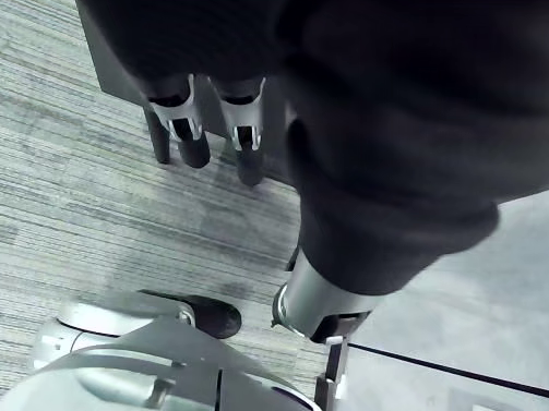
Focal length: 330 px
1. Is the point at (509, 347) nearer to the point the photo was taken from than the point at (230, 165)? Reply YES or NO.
YES.
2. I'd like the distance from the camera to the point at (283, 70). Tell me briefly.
0.053 m or so.
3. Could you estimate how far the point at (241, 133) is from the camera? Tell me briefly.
The point at (241, 133) sits about 0.179 m away.
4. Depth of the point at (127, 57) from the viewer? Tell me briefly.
I'd estimate 0.072 m.
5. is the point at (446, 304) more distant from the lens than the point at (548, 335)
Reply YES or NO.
YES.
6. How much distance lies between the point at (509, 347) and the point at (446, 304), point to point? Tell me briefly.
Around 0.099 m, point to point.
